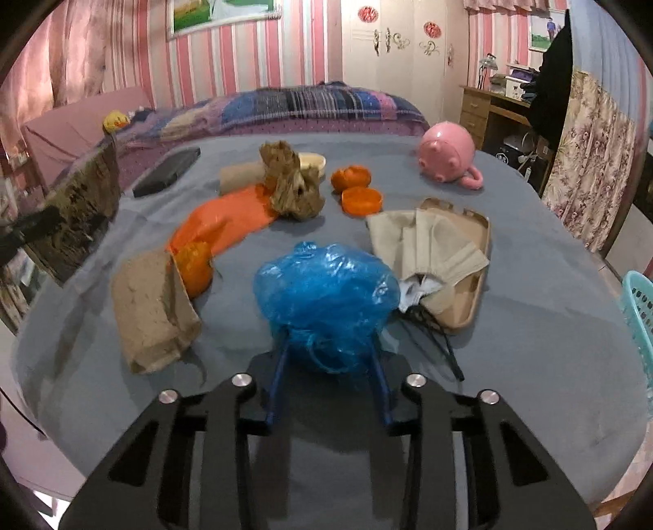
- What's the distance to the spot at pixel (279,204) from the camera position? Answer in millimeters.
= 221
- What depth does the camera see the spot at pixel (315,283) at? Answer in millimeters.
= 100
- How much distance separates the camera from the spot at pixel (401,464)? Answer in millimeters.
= 87
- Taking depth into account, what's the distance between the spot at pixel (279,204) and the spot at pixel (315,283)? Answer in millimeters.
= 142
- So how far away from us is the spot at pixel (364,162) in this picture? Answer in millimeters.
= 332
